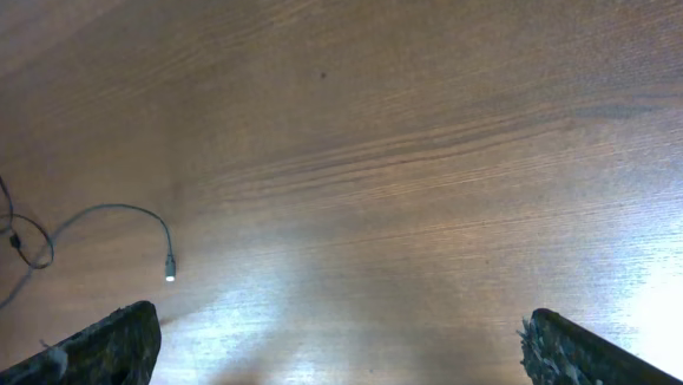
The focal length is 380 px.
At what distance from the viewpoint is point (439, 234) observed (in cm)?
38.6

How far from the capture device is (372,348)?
1.482 ft

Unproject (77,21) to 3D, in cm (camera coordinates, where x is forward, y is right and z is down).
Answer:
(48.8, -34.0, -21.9)

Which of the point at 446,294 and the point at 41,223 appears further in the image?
the point at 41,223

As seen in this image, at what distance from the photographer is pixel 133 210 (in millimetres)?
536

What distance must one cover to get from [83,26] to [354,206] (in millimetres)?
419

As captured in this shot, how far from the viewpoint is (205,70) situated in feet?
1.431

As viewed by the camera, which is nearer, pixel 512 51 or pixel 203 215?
pixel 512 51

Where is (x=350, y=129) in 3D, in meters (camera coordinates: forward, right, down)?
(0.391, 0.010, -0.065)

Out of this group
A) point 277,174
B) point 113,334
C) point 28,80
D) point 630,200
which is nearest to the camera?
point 113,334

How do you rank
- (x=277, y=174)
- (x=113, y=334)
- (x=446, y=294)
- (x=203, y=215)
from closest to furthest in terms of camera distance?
(x=113, y=334) → (x=446, y=294) → (x=277, y=174) → (x=203, y=215)

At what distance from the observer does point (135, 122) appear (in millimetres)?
495

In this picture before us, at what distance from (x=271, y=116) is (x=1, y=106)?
0.474 m

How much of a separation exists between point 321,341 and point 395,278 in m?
0.137

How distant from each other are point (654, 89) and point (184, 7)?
45.9 centimetres

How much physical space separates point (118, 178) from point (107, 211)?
6.0 centimetres

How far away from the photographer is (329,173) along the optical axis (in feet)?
1.354

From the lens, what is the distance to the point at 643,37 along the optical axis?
0.941 ft

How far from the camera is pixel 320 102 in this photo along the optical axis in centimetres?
39.6

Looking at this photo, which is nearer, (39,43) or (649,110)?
(649,110)

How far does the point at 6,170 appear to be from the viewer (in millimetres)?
620

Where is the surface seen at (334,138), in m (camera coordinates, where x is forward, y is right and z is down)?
(0.401, -0.007, -0.056)

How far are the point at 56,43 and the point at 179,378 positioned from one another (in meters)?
0.513
